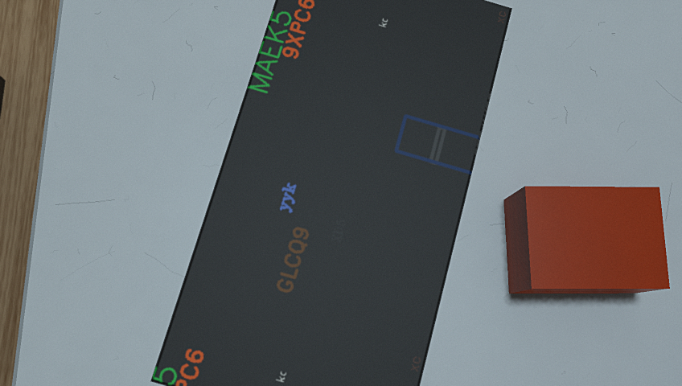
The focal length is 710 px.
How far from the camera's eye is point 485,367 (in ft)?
0.837

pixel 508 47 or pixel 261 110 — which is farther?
pixel 508 47

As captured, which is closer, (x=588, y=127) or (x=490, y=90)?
(x=490, y=90)

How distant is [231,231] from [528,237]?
11.0cm

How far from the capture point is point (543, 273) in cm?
23.9

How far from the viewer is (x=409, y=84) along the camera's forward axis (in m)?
0.191

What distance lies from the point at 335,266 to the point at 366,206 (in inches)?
0.69

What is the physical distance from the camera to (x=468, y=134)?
0.190 meters

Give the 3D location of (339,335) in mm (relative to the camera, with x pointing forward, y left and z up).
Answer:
(176, 0, -35)

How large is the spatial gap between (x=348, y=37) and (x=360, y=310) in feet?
0.240

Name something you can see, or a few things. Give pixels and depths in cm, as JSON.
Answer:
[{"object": "block", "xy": [585, 240], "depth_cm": 24.2}]

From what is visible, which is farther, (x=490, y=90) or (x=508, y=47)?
(x=508, y=47)

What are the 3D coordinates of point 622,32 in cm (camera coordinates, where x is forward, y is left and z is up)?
(28.7, -11.4, 6.5)

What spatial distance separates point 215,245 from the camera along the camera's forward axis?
178 mm

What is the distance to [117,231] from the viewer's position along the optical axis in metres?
0.254

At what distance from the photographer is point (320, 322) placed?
0.579 ft

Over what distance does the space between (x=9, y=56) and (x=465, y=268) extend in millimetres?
1021

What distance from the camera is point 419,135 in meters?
0.189
